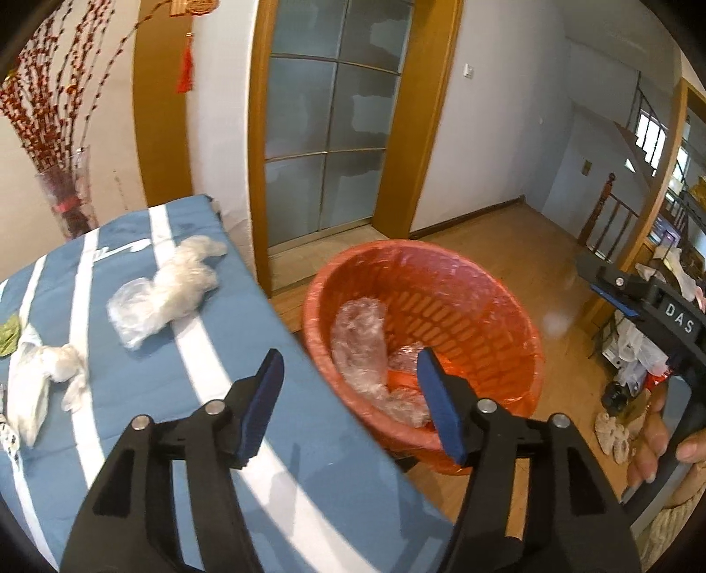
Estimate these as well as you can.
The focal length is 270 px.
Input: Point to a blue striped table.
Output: (145, 388)
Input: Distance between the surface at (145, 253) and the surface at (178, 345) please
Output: ~17.0cm
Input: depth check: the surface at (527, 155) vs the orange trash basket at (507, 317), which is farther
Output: The surface at (527, 155) lies farther out.
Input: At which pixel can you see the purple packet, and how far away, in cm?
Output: I don't see a purple packet.
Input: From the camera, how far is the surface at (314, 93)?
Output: It's about 102.9cm away.
